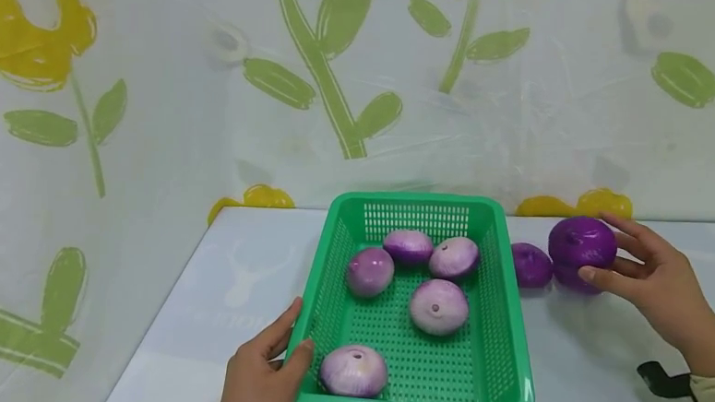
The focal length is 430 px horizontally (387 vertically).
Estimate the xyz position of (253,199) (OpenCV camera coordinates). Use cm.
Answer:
(-19.5, -0.4, 83.8)

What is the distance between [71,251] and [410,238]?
0.421m

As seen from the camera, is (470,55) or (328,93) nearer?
(470,55)

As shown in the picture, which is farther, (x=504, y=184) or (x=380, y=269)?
(x=504, y=184)

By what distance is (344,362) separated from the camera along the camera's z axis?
53.6 cm

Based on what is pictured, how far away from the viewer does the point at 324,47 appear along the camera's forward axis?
0.618 meters

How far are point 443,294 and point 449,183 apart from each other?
24.3 centimetres

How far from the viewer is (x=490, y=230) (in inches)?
25.28

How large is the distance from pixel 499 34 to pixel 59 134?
0.541m

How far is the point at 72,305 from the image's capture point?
51.4 cm

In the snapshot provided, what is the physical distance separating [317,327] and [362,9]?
0.474 metres

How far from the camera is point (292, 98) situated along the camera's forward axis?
686 millimetres

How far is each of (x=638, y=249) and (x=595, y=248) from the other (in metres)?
0.071

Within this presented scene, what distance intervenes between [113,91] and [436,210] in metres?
0.473

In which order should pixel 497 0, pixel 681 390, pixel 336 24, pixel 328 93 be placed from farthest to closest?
pixel 328 93
pixel 336 24
pixel 497 0
pixel 681 390

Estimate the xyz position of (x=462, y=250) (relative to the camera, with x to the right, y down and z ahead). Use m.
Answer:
(0.155, 0.080, 0.642)

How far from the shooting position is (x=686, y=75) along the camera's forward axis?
1.887ft

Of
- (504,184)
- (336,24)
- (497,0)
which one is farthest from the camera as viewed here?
(504,184)

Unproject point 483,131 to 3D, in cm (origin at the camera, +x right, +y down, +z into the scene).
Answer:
(20.3, -12.4, 67.7)

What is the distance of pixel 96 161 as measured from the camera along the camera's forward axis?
1.667 feet

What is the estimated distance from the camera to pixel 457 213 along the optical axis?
2.233 feet

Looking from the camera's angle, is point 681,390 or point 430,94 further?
point 430,94

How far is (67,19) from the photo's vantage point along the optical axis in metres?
0.435
